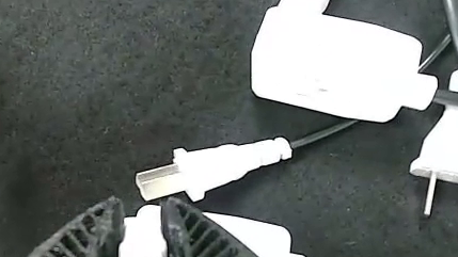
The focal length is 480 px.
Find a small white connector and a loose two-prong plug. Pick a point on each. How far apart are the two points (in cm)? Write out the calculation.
Small white connector: at (214, 169), depth ≈ 15.8 cm
Loose two-prong plug: at (456, 158), depth ≈ 15.2 cm
Offset in the image plane ≈ 7.5 cm
Depth offset = 15.8 − 15.2 = 0.6 cm
Total distance = √(offset in the image plane² + depth offset²) = √(7.5² + 0.6²) = 7.5 cm
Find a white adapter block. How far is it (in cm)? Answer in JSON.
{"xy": [336, 67], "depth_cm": 14.7}
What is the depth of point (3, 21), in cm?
20.0
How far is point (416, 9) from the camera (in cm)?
17.4
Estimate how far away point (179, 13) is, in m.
0.188
